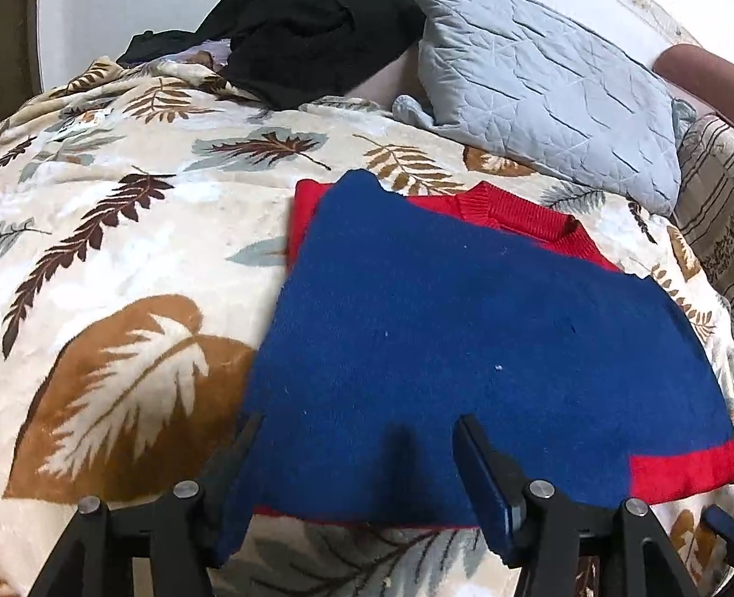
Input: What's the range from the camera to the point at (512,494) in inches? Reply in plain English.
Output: The distance between the camera and the point at (512,494) comes out to 3 in.
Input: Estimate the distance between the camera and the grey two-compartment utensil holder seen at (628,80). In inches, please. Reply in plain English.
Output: I can't see the grey two-compartment utensil holder here.
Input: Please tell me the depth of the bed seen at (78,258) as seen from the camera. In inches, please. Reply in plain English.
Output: From the lens, the bed seen at (78,258) is about 7 in away.
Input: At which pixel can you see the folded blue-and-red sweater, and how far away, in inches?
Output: (475,350), 7 in
